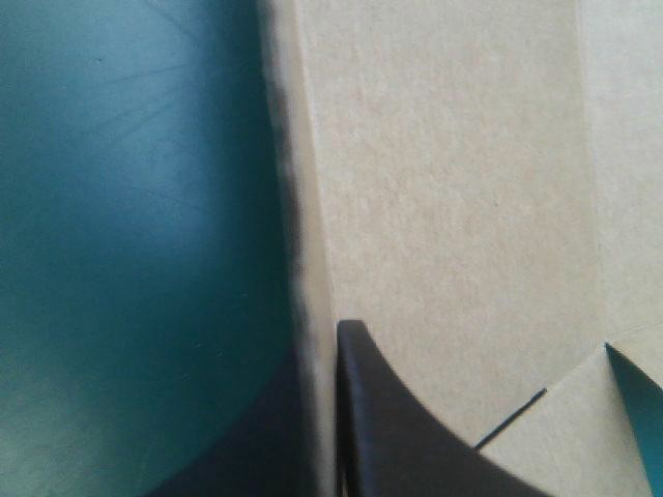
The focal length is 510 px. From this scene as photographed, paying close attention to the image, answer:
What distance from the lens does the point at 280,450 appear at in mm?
69

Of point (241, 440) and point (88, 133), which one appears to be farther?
point (88, 133)

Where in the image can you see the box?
(456, 186)

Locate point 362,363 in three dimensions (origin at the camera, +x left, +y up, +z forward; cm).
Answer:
(-0.6, -2.6, 9.4)

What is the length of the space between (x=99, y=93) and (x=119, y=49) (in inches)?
0.87

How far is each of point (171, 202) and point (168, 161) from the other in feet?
0.062

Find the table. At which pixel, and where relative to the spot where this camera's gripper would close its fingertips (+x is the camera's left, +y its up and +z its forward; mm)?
(124,208), offset (90, 38, 104)

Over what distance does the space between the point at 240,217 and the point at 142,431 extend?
0.326ft

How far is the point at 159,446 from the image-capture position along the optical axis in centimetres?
21.9

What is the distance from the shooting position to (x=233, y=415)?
22.7 cm

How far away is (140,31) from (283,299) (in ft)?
0.451

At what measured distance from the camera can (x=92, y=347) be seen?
21.6 centimetres

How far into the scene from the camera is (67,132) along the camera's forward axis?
0.222 metres

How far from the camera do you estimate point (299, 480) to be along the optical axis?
0.200 feet

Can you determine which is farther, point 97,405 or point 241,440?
point 97,405

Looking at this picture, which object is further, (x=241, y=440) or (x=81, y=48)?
(x=81, y=48)

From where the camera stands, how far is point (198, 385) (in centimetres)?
22.5

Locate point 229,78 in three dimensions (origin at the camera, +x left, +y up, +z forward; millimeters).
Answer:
(46, 67, 239)

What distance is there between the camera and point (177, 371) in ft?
0.731
